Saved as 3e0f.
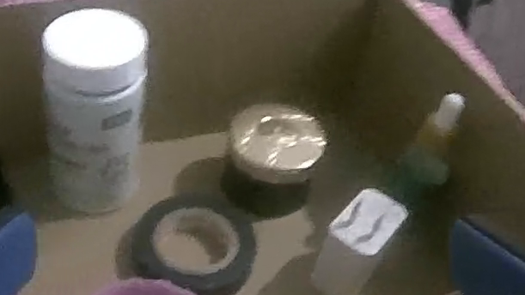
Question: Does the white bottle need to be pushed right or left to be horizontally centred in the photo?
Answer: Right.

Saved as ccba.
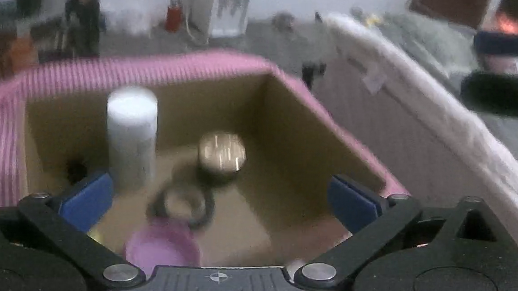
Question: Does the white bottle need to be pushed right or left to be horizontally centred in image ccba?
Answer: Right.

